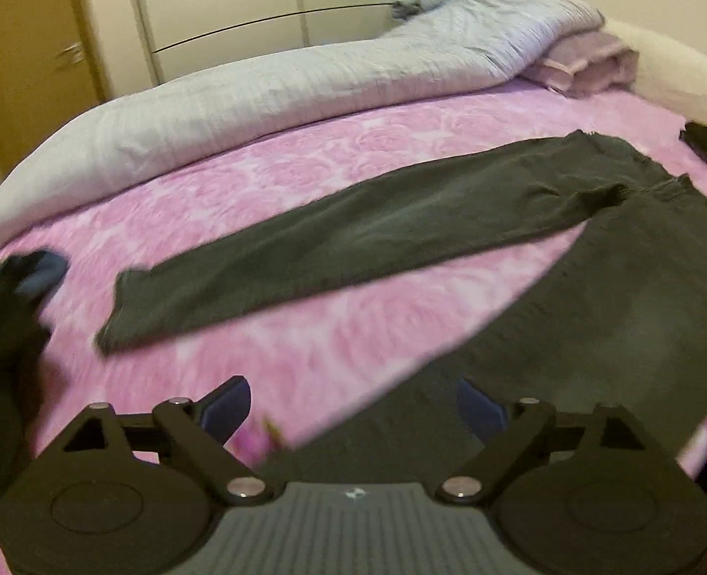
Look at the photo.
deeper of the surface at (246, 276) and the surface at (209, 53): The surface at (209, 53).
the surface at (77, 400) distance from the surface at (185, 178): 46.0 cm.
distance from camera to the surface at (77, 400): 28.1 cm.
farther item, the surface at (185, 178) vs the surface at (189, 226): The surface at (185, 178).
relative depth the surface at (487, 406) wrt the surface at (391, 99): -64.5 cm.
